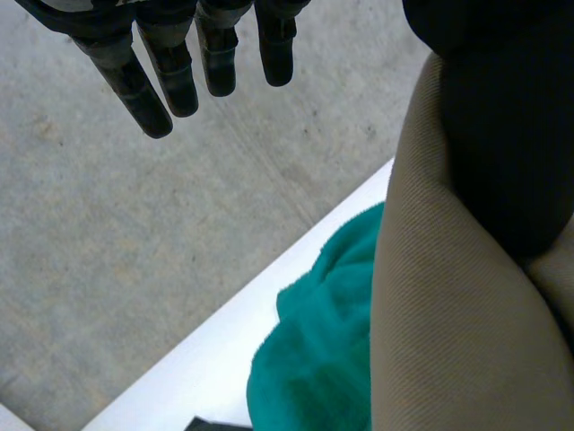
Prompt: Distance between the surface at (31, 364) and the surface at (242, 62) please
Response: Around 0.610 m

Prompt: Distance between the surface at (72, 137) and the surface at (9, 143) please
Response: Around 0.085 m

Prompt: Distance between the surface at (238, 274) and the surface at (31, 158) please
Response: Around 0.378 m

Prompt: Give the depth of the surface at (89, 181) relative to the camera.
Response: Around 0.564 m

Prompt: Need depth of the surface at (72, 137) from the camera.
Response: Around 0.552 m

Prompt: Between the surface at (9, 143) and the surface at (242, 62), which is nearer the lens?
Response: The surface at (9, 143)

